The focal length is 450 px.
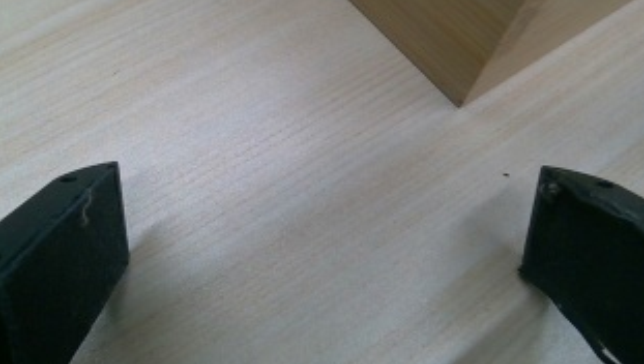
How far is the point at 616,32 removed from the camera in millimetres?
132

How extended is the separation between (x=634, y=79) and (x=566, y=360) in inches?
3.09

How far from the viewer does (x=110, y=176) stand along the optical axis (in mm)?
78

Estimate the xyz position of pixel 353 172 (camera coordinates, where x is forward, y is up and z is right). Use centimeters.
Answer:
(10.8, 0.2, 0.7)

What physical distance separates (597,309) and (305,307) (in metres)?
0.051

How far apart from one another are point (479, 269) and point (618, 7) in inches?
3.62

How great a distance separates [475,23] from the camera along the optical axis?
0.329 ft

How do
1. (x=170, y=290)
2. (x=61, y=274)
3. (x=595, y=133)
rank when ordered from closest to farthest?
(x=61, y=274), (x=170, y=290), (x=595, y=133)

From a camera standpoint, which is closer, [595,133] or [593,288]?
[593,288]

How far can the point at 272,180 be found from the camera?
10.6cm

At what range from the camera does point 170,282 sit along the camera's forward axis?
3.72 inches

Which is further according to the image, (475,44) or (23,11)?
(23,11)

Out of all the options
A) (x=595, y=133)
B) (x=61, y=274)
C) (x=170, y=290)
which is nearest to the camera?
(x=61, y=274)

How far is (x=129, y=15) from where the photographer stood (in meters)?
0.126

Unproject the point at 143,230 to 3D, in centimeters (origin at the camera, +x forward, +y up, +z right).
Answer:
(9.9, -1.1, -4.0)

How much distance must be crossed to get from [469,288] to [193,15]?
0.103m

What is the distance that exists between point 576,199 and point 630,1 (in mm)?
94

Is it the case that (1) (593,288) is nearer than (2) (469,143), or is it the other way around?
(1) (593,288)

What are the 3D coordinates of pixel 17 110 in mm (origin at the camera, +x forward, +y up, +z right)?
(111, 19, -80)

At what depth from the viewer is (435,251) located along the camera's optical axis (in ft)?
0.332

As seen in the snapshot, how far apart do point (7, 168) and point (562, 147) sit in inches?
5.36

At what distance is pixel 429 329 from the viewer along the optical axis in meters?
0.094

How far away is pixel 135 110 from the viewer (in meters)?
0.112
